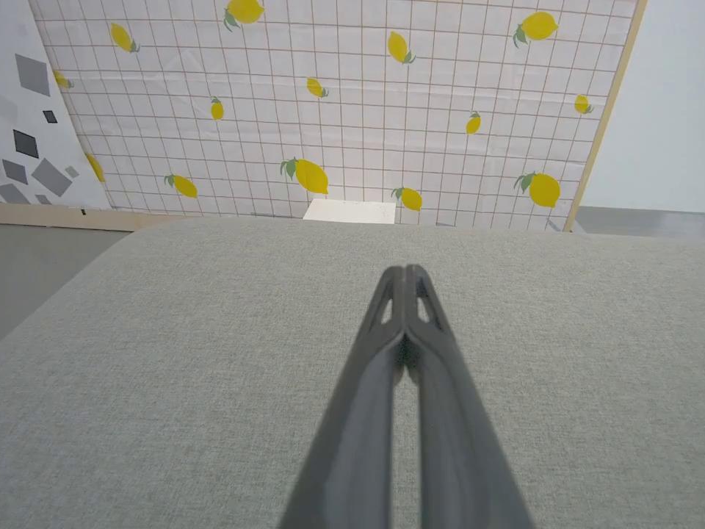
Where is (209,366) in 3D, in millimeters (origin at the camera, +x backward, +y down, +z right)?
(-262, 71, -99)

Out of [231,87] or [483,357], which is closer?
[483,357]

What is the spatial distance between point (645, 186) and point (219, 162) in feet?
4.028

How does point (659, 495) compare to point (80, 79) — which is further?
point (80, 79)

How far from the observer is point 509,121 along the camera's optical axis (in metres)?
0.771

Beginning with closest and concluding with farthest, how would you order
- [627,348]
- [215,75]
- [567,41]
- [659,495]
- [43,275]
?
[659,495]
[627,348]
[567,41]
[215,75]
[43,275]

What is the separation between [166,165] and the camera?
0.968 metres

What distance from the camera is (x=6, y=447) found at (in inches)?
8.85

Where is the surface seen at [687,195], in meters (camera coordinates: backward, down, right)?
(-0.972, -0.214, 1.034)

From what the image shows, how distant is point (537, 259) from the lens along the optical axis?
13.66 inches

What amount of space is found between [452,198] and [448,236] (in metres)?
0.541

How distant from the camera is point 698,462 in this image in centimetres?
17.8

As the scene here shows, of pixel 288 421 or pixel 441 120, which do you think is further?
pixel 441 120

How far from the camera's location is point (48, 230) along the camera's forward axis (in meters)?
1.164

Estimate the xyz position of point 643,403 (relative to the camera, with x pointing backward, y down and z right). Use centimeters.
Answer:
(-20.9, 9.0, 18.7)

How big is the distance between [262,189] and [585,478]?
926 millimetres

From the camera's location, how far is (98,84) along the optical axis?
0.860 metres

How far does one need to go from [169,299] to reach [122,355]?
0.064 metres

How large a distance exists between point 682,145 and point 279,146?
1121 mm

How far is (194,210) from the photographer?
3.424 feet

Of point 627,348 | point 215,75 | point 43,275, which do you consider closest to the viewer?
point 627,348

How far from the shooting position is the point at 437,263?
0.348 m

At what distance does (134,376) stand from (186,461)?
0.276 ft
